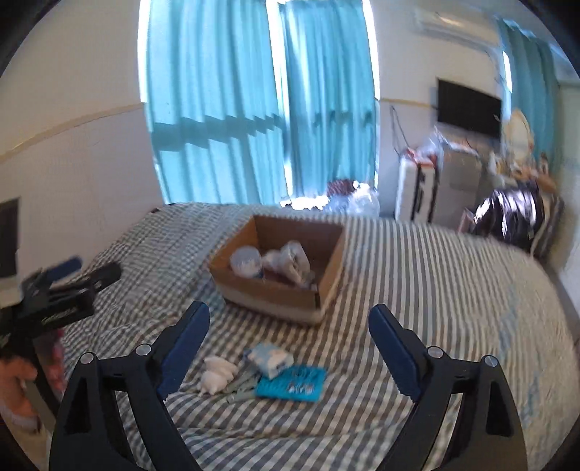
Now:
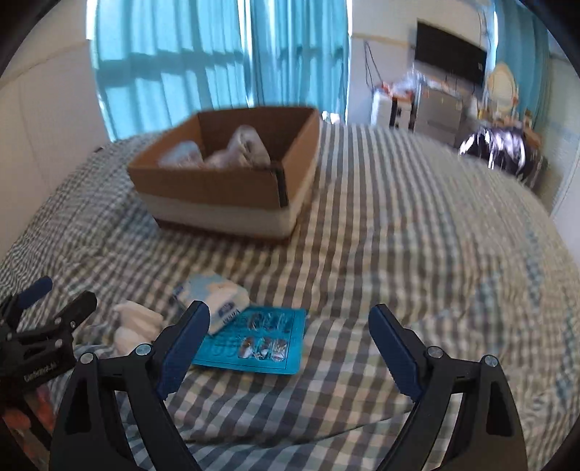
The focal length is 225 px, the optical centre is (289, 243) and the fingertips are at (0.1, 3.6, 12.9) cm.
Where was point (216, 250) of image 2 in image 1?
[270, 327]
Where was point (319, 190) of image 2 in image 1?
[342, 287]
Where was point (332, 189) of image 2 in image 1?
[352, 287]
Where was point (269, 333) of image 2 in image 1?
[304, 379]
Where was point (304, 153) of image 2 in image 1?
[334, 270]
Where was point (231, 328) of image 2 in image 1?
[282, 376]
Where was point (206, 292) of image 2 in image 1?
[268, 355]
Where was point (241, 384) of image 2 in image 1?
[285, 406]
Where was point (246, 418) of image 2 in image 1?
[287, 424]
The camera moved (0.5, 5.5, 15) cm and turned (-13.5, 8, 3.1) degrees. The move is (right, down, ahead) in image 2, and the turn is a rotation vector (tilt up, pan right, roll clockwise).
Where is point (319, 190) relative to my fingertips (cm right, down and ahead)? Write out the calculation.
Same point in image 1: (342, 287)
Lens distortion: too large to triangulate
Depth ~ 31.4 cm
Right of the camera ~ 4.3 cm
Down from the camera ~ -7.6 cm
From the fingertips = (right, down, depth) - fingertips = (4.3, -7.6, 31.4) - (0.1, 3.6, 12.9) = (4.2, -11.2, 18.5) cm
Between the fingers? no
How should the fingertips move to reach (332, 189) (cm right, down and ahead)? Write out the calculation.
Same point in image 1: (352, 287)
Lens distortion: too large to triangulate
Depth ~ 31.2 cm
Right of the camera ~ 6.2 cm
Down from the camera ~ -7.7 cm
From the fingertips = (right, down, depth) - fingertips = (6.2, -7.7, 31.2) - (0.1, 3.6, 12.9) = (6.1, -11.3, 18.3) cm
Between the fingers? no
